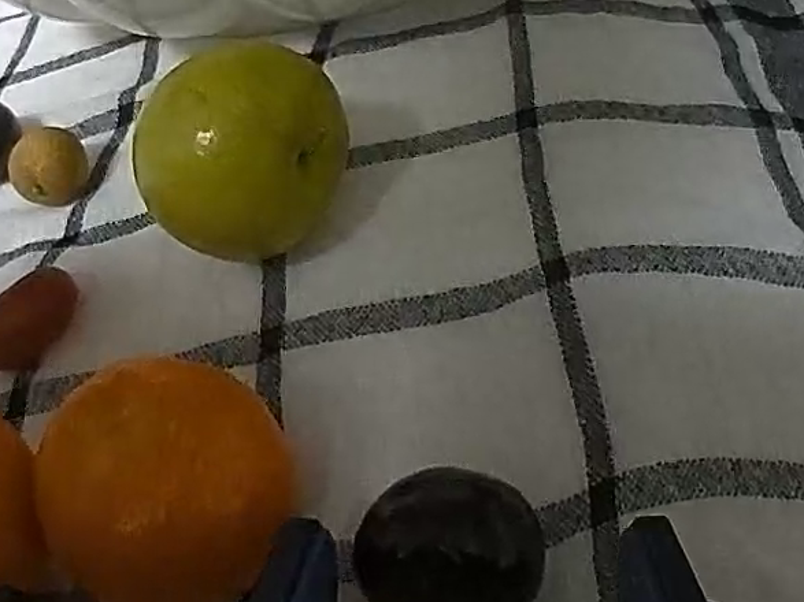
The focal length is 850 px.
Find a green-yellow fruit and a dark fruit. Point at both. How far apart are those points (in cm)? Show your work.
Green-yellow fruit: at (239, 152), depth: about 16.0 cm
Dark fruit: at (451, 553), depth: about 12.0 cm
Difference across the image: about 7.9 cm
Depth difference = 16.0 - 12.0 = 4.0 cm
Total distance = sqrt(difference across the image^2 + depth difference^2) = sqrt(7.9^2 + 4.0^2) = 8.9 cm
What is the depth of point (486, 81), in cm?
22.4
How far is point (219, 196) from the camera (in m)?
0.163
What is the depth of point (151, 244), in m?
0.198
